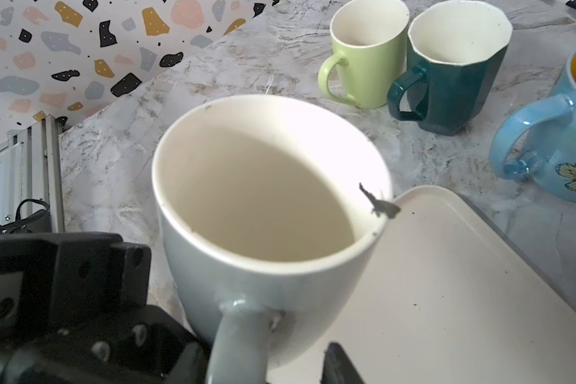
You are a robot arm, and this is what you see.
Which side of the teal mug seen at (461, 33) is its far side from the gripper, left or right, as the camera sees it?
right
Which way, right or left, is the correct direction to pan the camera to centre the teal mug?
right
